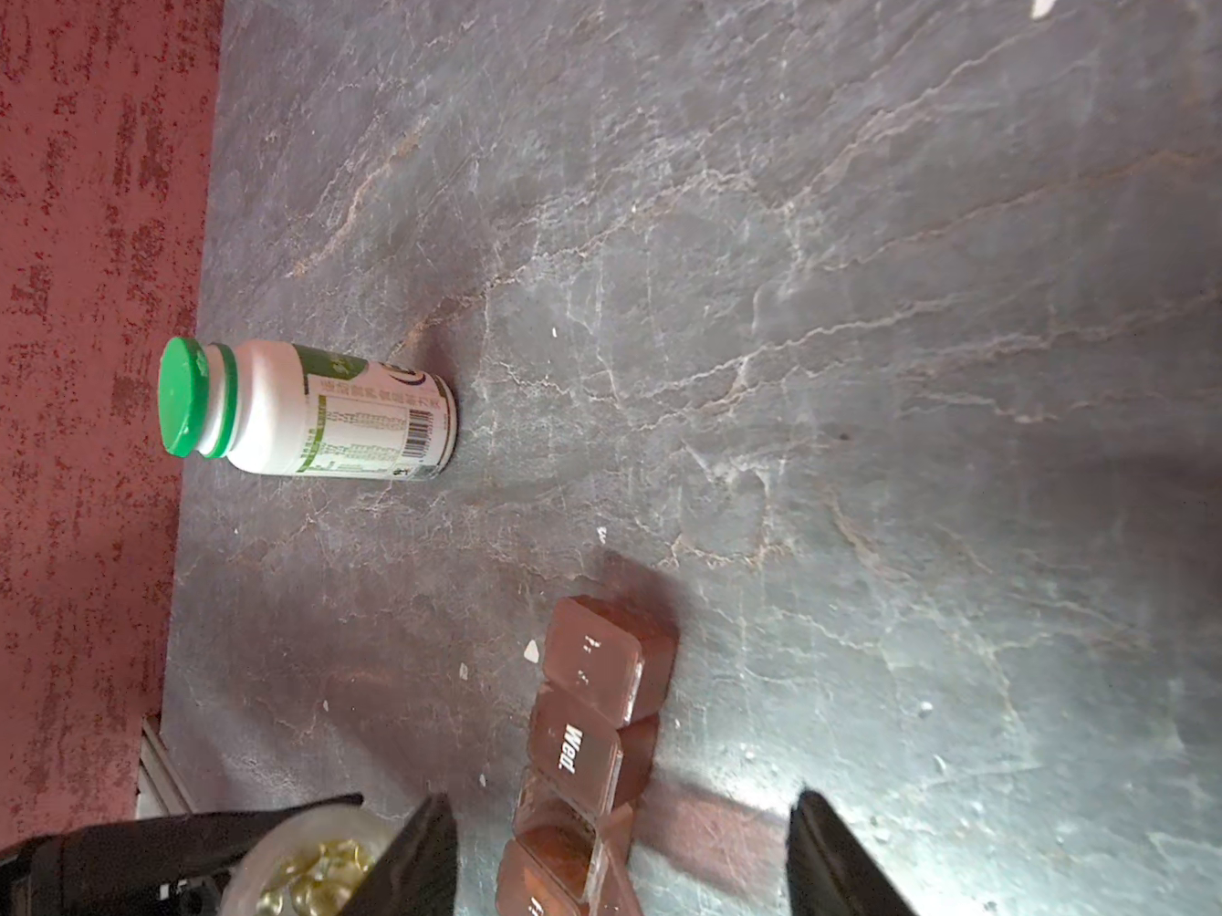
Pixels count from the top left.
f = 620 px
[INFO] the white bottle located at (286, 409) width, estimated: 2 inches
